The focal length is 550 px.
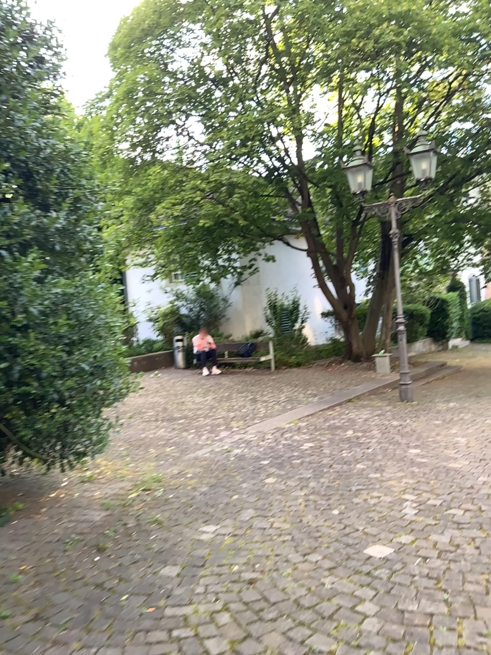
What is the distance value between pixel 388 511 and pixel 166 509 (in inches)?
59.2

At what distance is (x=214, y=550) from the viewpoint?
3.09 meters

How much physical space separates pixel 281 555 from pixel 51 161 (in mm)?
2676

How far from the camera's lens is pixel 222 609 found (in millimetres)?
2436

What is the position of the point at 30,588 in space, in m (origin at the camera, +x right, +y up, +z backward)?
(-1.07, -1.34, -2.74)

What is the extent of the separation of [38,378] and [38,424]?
29 cm

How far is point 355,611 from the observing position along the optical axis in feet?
7.75

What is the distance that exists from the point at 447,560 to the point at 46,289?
2650 mm

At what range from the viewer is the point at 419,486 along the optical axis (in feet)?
13.1

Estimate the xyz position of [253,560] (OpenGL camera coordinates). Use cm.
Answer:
(5, -128, -292)

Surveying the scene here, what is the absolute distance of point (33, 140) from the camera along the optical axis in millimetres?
3264

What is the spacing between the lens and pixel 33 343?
3.19 m

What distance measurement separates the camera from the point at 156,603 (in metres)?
2.52

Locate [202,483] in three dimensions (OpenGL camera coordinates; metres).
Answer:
(-0.34, -1.32, -4.43)

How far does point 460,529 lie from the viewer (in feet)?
10.4

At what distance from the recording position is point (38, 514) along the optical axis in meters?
3.78
